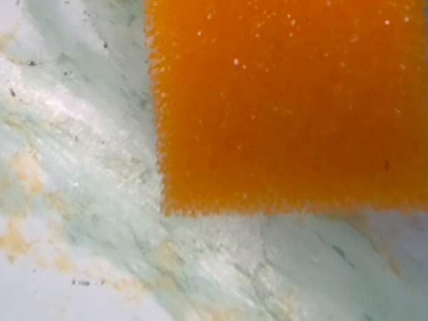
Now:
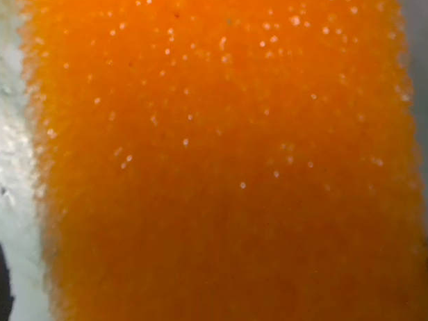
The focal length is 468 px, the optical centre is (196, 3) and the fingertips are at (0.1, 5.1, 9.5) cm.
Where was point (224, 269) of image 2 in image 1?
[272, 77]
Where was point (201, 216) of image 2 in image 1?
[263, 44]
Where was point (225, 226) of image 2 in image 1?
[280, 51]
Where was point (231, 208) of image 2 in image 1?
[284, 38]
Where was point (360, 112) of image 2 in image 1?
out of view
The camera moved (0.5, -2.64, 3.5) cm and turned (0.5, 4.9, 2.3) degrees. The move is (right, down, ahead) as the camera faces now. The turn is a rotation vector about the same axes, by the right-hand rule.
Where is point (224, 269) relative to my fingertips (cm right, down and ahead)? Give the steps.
Same point in image 1: (272, 77)
Lens distortion: small
Corrected for the turn = (272, 77) rotated by (-0.5, -4.9, -2.3) degrees = (234, 78)
Parallax in y = 78 - 269 = -191 px
Pixels from centre = 78 - 3 = 75 px
Depth = (focal length × move down - pixels from centre × move ahead) / parallax = (468 × (-2.64) - 75 × 3.5) / (-191) = (-1235.52 - 262.5) / (-191) = -1498.02 / (-191) = 7.8 cm
Right of the camera ≈ 0.5 cm
Down from the camera ≈ 4.2 cm
From the fingertips = (right, down, depth) - fingertips = (0.5, 4.2, 7.8) - (0.1, 5.1, 9.5) = (0.4, -0.9, -1.7) cm
Would closing now pinch that exact spot? maybe
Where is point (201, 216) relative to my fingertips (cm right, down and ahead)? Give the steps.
Same point in image 1: (263, 44)
Lens distortion: small
Corrected for the turn = (263, 44) rotated by (-0.5, -4.9, -2.3) degrees = (224, 46)
Parallax in y = 46 - 216 = -170 px
Pixels from centre = 46 - 3 = 43 px
Depth = (focal length × move down - pixels from centre × move ahead) / parallax = (468 × (-2.64) - 43 × 3.5) / (-170) = (-1235.52 - 150.5) / (-170) = -1386.02 / (-170) = 8.2 cm
Right of the camera ≈ 0.1 cm
Down from the camera ≈ 3.5 cm
From the fingertips = (right, down, depth) - fingertips = (0.1, 3.5, 8.2) - (0.1, 5.1, 9.5) = (0.0, -1.6, -1.3) cm
Would closing now pinch that exact spot? no
